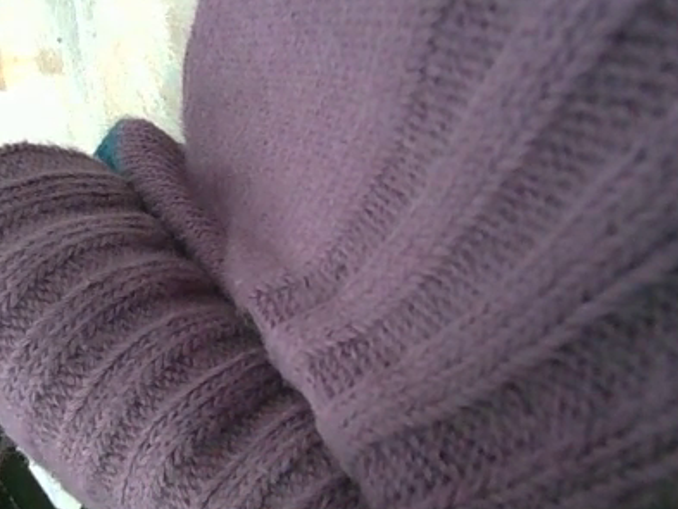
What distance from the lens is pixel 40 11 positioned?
0.233 metres

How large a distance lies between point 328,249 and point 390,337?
0.016 metres

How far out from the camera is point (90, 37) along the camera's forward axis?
0.182 metres

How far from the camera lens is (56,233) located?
9.1 cm

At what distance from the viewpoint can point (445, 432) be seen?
2.53 inches

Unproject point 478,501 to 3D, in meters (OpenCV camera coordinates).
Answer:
(0.013, 0.023, 0.063)

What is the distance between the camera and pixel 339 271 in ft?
0.262

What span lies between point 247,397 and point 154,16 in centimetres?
8.9

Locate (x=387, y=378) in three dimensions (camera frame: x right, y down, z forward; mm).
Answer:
(5, 13, 68)

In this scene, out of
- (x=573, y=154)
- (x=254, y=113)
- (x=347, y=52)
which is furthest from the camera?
(x=254, y=113)

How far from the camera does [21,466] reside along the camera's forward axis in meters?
0.173

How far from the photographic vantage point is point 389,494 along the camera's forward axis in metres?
0.067

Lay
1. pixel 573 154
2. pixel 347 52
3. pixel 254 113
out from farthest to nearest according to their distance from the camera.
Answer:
pixel 254 113 → pixel 347 52 → pixel 573 154

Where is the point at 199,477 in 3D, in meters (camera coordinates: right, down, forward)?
(-0.016, 0.025, 0.073)

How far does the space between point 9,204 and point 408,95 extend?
6.1 centimetres

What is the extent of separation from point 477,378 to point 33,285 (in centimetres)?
5.7

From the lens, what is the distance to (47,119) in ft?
0.921

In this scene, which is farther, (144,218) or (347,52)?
(144,218)

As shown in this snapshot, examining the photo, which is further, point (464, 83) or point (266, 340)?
point (266, 340)

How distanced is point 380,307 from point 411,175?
0.047 ft

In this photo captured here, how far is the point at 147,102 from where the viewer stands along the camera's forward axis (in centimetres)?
15.2

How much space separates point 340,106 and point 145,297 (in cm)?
3.5

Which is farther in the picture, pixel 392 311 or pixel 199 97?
pixel 199 97
